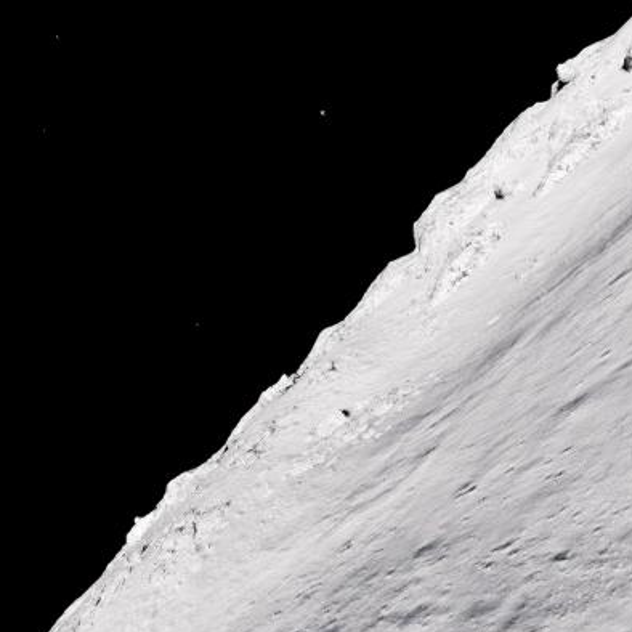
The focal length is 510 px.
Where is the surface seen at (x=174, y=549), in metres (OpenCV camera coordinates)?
(-10.86, 17.95, 36.67)

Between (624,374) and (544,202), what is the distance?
40.8 meters

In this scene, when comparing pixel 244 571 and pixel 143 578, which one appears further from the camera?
pixel 143 578

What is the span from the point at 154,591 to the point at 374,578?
2363 centimetres

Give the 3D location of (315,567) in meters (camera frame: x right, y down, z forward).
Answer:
(-0.06, 11.03, 21.42)

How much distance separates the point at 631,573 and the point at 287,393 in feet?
150

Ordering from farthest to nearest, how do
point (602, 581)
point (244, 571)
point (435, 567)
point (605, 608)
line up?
point (244, 571)
point (435, 567)
point (602, 581)
point (605, 608)

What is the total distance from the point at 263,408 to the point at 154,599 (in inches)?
1106

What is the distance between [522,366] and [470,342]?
1340 cm

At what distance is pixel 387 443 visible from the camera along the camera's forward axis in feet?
98.4

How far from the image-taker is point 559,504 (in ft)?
40.9

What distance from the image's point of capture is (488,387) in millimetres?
25304

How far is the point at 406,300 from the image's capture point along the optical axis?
57.5 meters

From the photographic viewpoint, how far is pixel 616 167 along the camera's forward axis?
4723 centimetres

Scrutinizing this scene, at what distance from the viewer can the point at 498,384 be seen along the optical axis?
24.6m

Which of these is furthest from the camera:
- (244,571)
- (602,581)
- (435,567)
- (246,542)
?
(246,542)

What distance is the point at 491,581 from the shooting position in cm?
1159

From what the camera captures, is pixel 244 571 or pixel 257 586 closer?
pixel 257 586

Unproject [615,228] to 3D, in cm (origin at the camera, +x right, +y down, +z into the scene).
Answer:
(1854, -515, 3493)

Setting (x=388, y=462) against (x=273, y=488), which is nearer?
(x=388, y=462)

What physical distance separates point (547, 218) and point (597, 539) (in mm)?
43600

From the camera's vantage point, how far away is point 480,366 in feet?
99.0

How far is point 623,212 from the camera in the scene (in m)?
37.0
